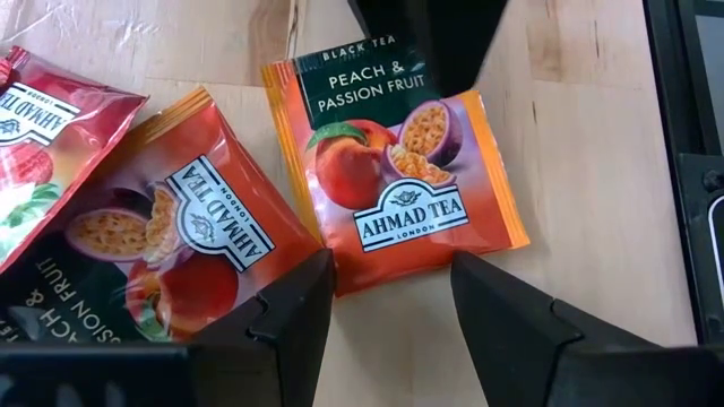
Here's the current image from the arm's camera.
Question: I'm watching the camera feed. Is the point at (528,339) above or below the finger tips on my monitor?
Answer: In the photo, the point at (528,339) is below the finger tips.

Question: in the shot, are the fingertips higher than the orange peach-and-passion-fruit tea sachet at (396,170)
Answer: No.

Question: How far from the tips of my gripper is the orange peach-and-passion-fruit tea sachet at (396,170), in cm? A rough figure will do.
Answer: I'd put it at 3 centimeters.

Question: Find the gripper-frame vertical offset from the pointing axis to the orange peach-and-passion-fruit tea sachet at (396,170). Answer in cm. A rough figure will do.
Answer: Shift 3 centimeters up.

